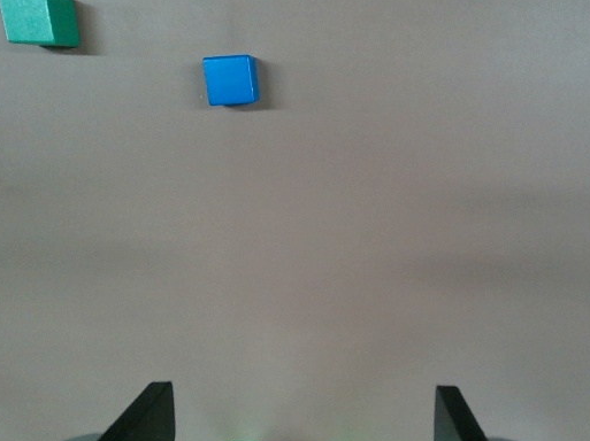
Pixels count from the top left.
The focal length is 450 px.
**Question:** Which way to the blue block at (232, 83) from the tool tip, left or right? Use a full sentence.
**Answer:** To line up with the blue block at (232, 83), the gripper must shift left.

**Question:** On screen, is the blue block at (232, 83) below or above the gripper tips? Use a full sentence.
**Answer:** The blue block at (232, 83) appears above the gripper tips in the photo.

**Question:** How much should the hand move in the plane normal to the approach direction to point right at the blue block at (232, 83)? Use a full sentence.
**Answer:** The alignment correction needed for the blue block at (232, 83) in the gripper frame is 3.9 inches to the left and 7.3 inches up.

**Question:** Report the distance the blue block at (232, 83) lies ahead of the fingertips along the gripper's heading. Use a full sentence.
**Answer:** Moving straight along its axis, the tool tip reaches the level of the blue block at (232, 83) after 13.4 inches.

